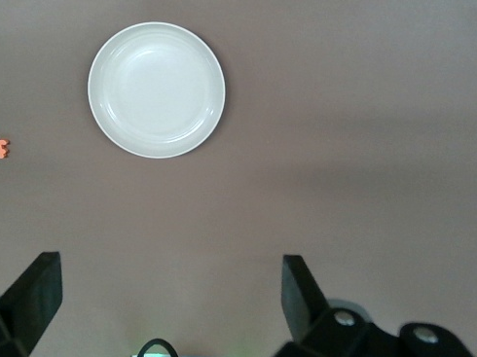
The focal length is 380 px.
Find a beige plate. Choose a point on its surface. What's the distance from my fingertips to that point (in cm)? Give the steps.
Where the fingertips would meet: at (175, 263), depth ≈ 16.4 cm
Beige plate: at (157, 89), depth ≈ 56.4 cm
Forward = object depth - fingertip depth = 56.4 - 16.4 = 40.0 cm
Right of the fingertips ≈ -5.3 cm
Down from the fingertips ≈ -11.5 cm
Total distance = sqrt(forward^2 + right^2 + down^2) = sqrt(40.0^2 + (-5.3)^2 + (-11.5)^2) = 42.0 cm
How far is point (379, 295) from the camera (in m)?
0.642
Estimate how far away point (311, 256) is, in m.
0.628
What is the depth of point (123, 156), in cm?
59.6
